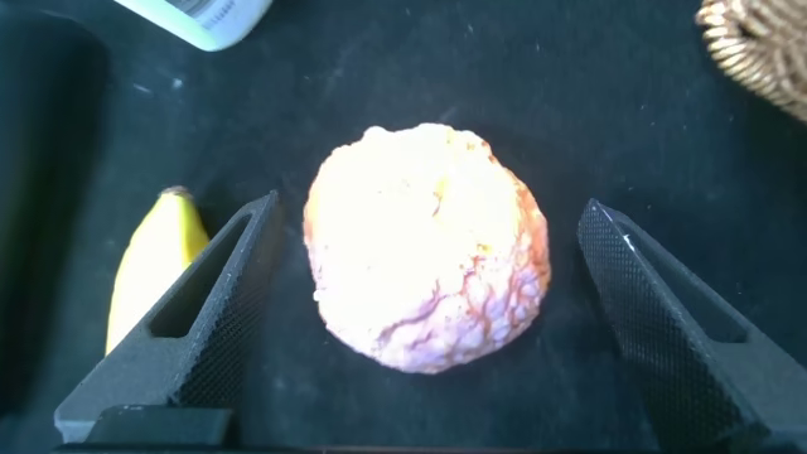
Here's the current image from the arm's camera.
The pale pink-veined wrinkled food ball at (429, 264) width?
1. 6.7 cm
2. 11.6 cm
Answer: 1
